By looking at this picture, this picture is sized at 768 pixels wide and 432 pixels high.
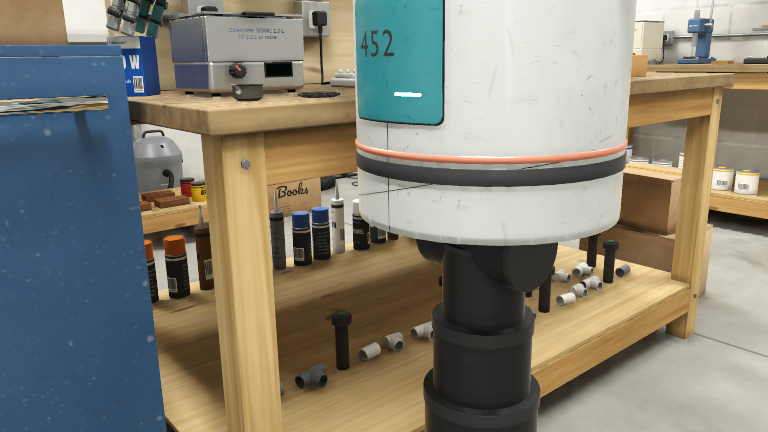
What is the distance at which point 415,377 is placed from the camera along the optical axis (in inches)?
58.13

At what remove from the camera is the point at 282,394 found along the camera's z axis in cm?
139.7

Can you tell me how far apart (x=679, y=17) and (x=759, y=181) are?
1.144 meters

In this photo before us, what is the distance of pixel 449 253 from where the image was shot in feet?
2.287

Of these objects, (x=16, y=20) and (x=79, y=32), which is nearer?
(x=16, y=20)

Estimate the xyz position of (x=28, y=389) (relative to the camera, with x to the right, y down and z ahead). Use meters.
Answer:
(-0.575, 0.281, 0.997)

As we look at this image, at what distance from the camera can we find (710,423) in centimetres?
161.7

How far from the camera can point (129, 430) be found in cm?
112.1

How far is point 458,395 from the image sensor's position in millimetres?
713

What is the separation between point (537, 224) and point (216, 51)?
0.740 m

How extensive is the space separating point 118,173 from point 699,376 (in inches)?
67.33

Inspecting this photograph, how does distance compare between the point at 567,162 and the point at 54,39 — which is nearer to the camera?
the point at 567,162

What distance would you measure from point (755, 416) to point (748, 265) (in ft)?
4.515

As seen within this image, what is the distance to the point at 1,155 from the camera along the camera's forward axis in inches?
35.98

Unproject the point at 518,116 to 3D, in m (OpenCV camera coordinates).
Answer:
(0.118, -0.087, 0.538)

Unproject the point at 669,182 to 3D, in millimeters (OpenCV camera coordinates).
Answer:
(1035, -121, 2233)

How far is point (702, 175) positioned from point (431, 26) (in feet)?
5.628

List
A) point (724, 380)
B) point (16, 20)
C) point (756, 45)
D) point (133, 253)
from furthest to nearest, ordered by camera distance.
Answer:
point (756, 45)
point (724, 380)
point (133, 253)
point (16, 20)

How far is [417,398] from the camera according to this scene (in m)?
1.386

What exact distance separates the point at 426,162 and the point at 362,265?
173.0 centimetres

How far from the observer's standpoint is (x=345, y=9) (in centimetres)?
163.5

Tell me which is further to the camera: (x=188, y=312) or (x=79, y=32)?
(x=79, y=32)

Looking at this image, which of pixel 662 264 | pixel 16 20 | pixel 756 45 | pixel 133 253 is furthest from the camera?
pixel 756 45
